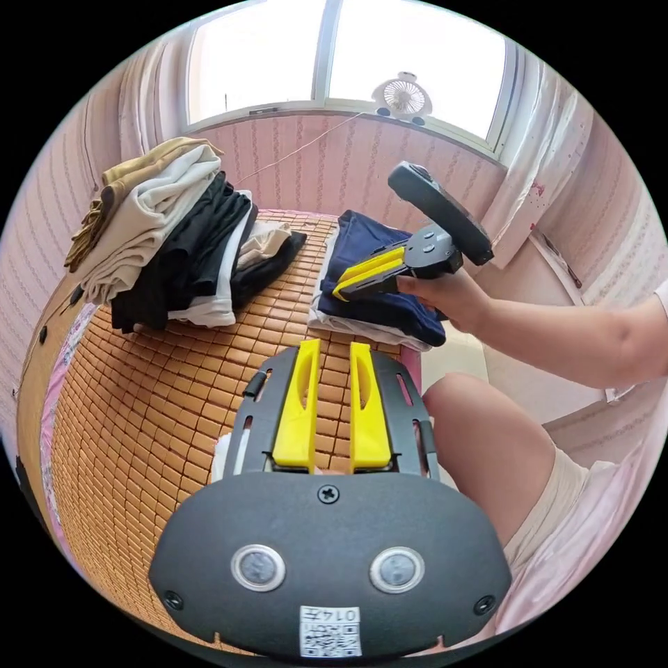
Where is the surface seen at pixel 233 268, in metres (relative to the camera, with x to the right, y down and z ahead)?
(-0.211, -0.146, 0.353)

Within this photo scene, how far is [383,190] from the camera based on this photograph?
95.8cm

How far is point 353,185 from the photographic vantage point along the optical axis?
96.3 cm

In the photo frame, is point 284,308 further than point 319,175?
No

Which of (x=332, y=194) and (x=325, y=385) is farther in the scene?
(x=332, y=194)

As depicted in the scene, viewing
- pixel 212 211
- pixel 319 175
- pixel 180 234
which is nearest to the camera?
pixel 180 234

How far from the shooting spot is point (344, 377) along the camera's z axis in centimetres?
34.1

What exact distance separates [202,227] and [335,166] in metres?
1.024

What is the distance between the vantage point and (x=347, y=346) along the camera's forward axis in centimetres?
37.8

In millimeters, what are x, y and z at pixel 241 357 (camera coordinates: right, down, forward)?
(-179, 33, 345)

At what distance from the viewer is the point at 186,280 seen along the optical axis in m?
0.285

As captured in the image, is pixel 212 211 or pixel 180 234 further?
pixel 212 211

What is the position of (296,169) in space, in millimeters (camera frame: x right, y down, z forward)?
(-240, -1031, 899)

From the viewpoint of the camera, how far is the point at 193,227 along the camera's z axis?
263 millimetres

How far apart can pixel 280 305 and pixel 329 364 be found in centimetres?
17.5

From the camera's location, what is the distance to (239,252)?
1.235 ft

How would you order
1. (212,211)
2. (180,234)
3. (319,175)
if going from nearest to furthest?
1. (180,234)
2. (212,211)
3. (319,175)

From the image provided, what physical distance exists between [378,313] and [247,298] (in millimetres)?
275

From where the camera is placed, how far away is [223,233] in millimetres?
351

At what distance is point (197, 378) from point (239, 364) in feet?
0.291

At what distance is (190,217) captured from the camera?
0.263m

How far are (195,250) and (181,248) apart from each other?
3.8 centimetres

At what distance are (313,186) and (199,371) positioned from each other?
48.16 inches
